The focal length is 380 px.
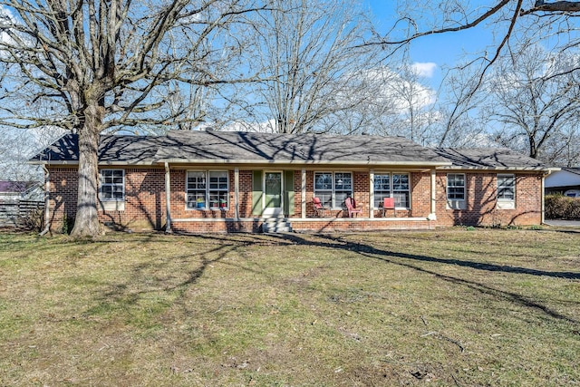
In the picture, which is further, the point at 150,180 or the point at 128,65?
the point at 150,180

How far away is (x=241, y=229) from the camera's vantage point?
46.6ft

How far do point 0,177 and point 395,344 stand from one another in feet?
112

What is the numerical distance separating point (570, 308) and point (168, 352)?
16.2 feet

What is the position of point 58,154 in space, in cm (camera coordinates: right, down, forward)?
(-881, -148, 1430)

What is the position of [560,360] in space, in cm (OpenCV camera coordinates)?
(240, 148, 333)

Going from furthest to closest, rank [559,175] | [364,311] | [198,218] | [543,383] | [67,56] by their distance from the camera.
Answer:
1. [559,175]
2. [198,218]
3. [67,56]
4. [364,311]
5. [543,383]

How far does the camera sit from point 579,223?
60.8ft

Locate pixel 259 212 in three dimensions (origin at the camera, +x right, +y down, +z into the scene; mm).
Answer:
(-1193, 748, 14766)

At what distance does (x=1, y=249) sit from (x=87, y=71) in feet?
16.9

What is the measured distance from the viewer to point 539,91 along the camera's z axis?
1354 cm

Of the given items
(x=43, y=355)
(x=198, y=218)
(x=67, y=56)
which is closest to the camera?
(x=43, y=355)

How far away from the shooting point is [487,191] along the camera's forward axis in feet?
56.0

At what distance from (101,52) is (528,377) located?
11715 mm

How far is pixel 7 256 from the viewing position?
8.27 meters

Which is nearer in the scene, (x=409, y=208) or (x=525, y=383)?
(x=525, y=383)

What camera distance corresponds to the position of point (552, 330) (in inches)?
161

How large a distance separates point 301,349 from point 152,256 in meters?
6.00

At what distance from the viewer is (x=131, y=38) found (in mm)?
11734

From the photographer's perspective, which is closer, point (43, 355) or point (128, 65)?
point (43, 355)

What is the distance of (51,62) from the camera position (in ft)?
38.6

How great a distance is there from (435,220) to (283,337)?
13.0 metres

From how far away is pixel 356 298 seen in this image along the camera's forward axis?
5.38 meters
